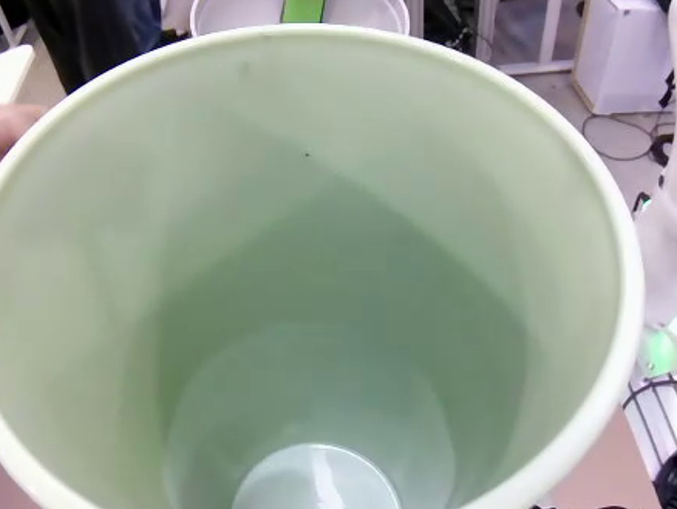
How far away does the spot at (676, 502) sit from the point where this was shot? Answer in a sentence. That's 0.47 m.
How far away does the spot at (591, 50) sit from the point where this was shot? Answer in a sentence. That's 1.91 m.
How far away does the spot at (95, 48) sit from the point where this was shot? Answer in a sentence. That's 1.62 m.
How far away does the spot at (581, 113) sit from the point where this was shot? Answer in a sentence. That's 2.03 m.
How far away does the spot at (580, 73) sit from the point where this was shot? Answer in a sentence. That's 2.05 m.
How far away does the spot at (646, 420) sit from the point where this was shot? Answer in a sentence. That's 0.55 m.
